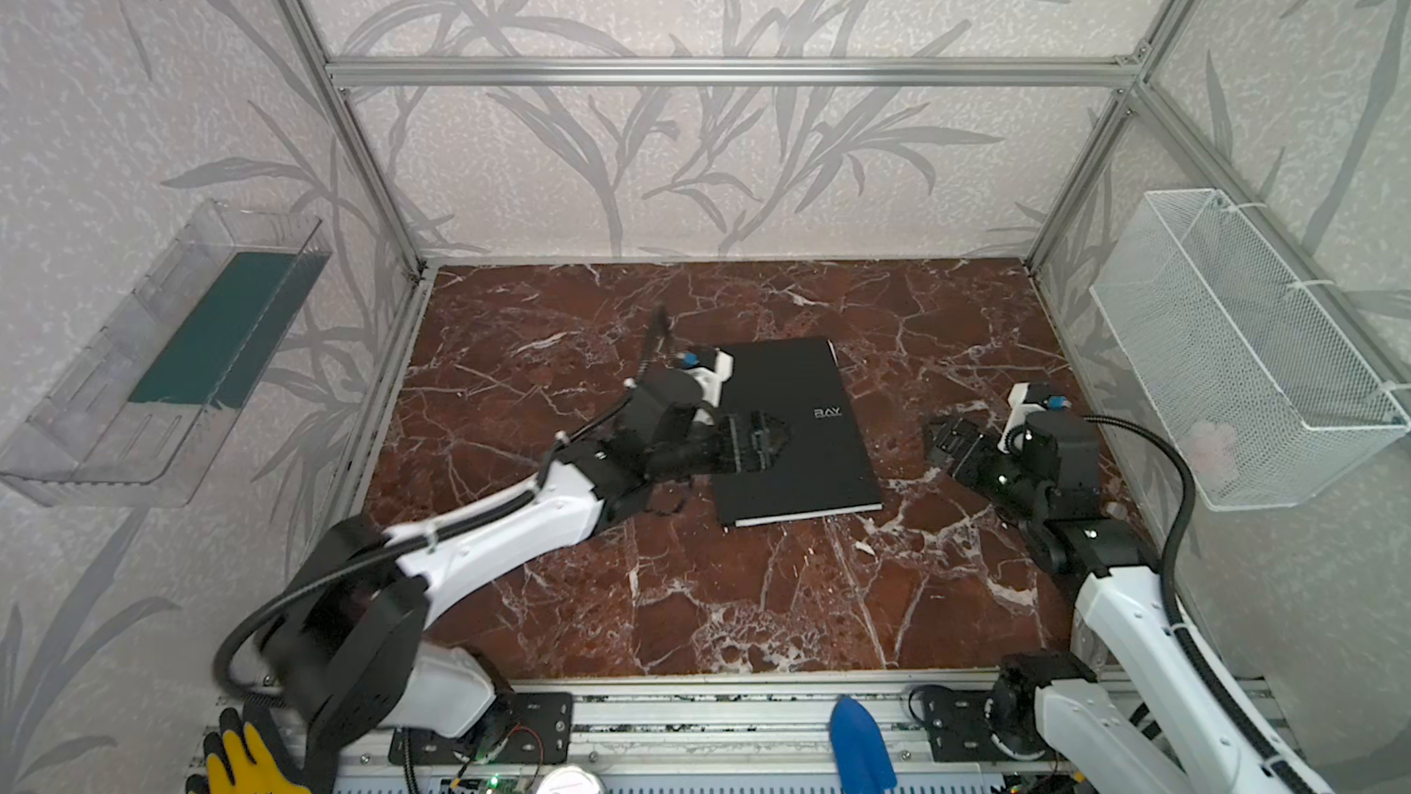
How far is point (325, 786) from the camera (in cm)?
71.2
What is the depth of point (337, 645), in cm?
44.0
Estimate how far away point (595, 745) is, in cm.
74.7
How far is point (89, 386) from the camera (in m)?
0.614
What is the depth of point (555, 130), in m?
1.058
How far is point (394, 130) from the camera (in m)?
1.051
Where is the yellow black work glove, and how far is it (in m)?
(251, 792), 0.692 m
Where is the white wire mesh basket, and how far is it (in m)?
(1278, 424), 0.620 m
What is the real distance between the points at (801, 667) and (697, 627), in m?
0.135
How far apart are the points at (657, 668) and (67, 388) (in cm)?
67.0
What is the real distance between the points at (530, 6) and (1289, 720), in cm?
129.9
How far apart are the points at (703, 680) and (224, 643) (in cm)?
55.5
